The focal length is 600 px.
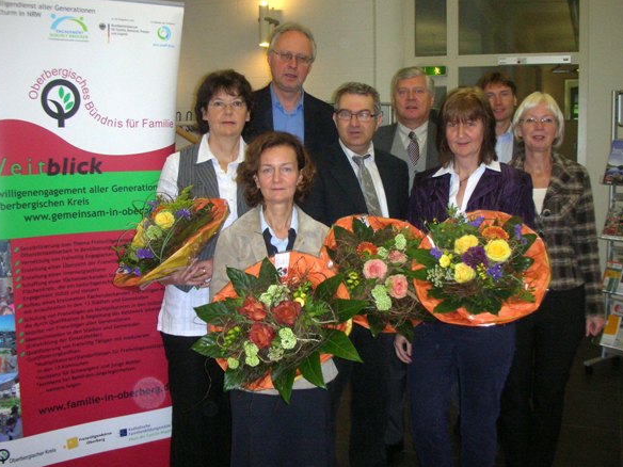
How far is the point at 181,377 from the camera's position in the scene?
247 centimetres

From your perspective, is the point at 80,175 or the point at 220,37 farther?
the point at 220,37

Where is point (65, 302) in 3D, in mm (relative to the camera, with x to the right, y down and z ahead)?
(-1044, 292, 2555)

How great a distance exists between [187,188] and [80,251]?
2.21 feet

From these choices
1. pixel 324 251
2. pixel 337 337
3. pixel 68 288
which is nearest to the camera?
pixel 337 337

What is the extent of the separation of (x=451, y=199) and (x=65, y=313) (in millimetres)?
1696

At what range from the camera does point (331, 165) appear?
2.67 m

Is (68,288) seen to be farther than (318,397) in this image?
Yes

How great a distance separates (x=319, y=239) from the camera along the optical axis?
2.24 metres

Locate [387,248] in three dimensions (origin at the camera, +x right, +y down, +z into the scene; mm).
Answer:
(267, 54, 2099)

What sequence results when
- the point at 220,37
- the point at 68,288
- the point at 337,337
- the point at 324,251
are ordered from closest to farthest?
the point at 337,337 < the point at 324,251 < the point at 68,288 < the point at 220,37

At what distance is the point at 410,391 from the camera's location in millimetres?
2427

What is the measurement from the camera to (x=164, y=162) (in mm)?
2690

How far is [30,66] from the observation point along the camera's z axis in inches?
94.9

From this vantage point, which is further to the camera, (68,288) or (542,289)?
(68,288)

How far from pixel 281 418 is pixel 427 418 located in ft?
2.06

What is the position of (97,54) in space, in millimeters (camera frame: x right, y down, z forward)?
(-908, -759, 2547)

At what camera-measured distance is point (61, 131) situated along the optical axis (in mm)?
2505

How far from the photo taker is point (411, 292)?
82.4 inches

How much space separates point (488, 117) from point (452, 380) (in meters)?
1.07

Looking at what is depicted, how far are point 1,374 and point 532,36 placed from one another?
6.32m

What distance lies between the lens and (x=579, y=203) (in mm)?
2632

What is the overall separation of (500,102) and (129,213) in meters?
2.16
